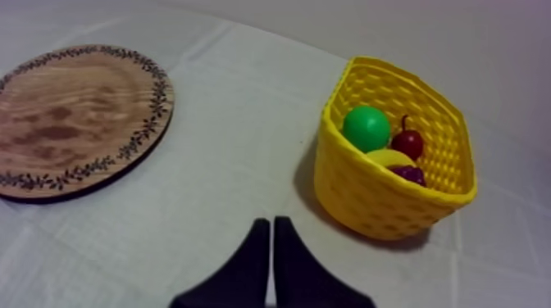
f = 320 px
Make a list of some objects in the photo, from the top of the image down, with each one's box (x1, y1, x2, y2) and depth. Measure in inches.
1. round wooden board: [0, 45, 174, 198]; 13.0 in
2. yellow basket: [314, 57, 476, 240]; 11.2 in
3. green ball: [343, 106, 391, 152]; 15.2 in
4. red cherry: [391, 115, 424, 161]; 16.1 in
5. yellow banana: [365, 149, 417, 167]; 14.8 in
6. purple grape bunch: [390, 165, 426, 187]; 13.7 in

